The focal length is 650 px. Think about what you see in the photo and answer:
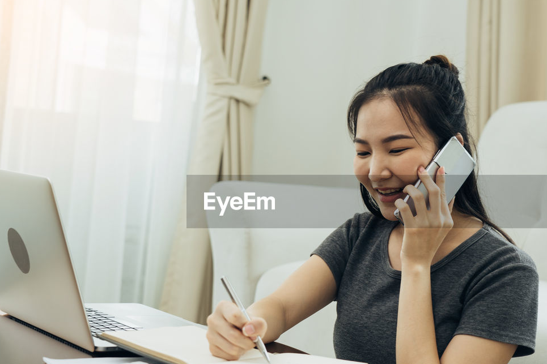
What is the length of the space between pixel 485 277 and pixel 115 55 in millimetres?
1638

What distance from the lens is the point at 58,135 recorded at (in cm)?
204

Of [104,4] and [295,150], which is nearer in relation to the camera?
[104,4]

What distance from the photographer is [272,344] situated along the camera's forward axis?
889 mm

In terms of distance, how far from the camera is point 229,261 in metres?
1.84

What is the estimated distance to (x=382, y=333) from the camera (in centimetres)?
87

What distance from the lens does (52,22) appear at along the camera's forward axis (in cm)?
198

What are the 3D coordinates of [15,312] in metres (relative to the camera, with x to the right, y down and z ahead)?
(-0.38, 0.19, 0.96)

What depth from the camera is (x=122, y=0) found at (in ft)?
6.99

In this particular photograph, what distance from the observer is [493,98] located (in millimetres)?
2287

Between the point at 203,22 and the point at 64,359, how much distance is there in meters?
1.79

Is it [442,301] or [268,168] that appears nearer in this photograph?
[442,301]

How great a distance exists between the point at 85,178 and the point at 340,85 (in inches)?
46.1

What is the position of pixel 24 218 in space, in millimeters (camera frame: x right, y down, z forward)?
(-302, 45, 794)

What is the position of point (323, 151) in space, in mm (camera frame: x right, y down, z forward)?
(216, -130, 2796)

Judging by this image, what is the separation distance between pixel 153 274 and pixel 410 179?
1.64m

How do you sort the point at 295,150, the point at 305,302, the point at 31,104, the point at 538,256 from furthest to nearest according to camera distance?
the point at 295,150
the point at 31,104
the point at 538,256
the point at 305,302

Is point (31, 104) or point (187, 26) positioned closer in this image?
point (31, 104)

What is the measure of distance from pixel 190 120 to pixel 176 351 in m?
1.75

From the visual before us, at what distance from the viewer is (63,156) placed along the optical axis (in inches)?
80.9

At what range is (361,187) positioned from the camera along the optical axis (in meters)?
1.09

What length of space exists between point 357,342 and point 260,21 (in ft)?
5.95

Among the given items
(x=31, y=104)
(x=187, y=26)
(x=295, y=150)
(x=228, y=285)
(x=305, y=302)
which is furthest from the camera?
(x=295, y=150)
